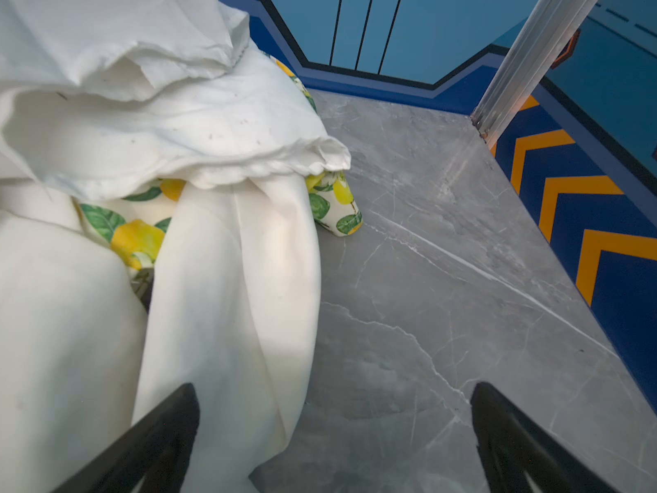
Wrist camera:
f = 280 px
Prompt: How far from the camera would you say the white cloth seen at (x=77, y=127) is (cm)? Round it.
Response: About 10 centimeters

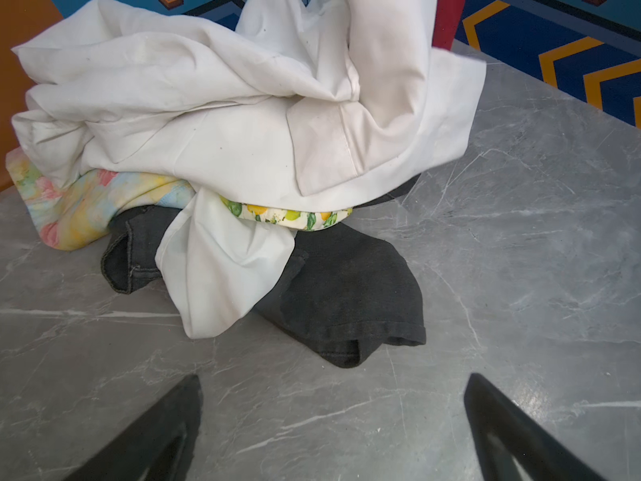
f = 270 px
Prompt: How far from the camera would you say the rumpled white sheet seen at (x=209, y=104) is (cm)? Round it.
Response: About 26 centimeters

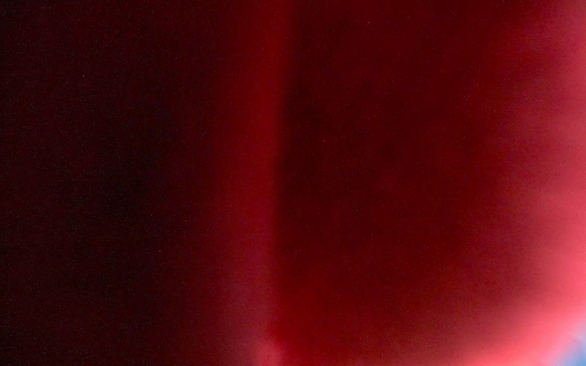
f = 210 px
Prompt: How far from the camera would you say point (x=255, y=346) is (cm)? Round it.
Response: About 4 centimeters

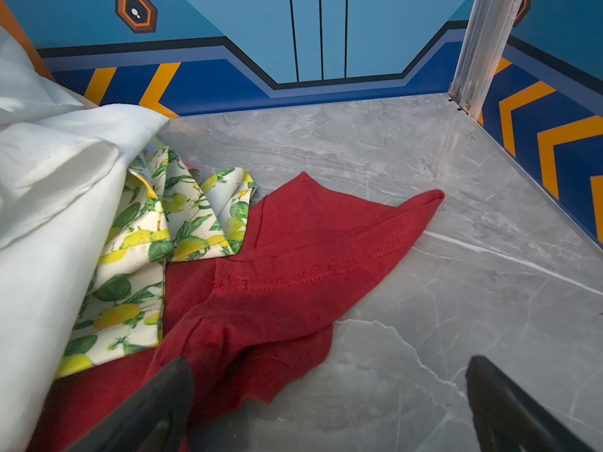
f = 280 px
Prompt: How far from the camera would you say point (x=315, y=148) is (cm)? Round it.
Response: About 33 centimeters

